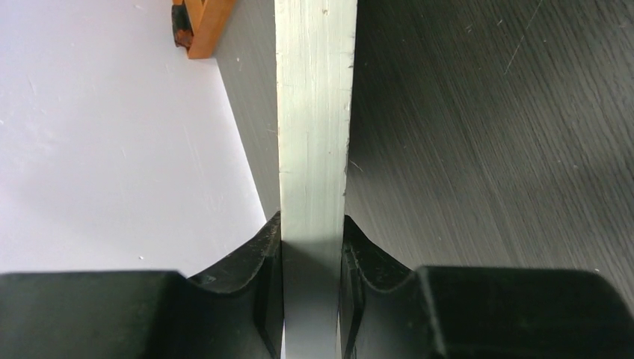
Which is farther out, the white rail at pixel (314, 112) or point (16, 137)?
Point (16, 137)

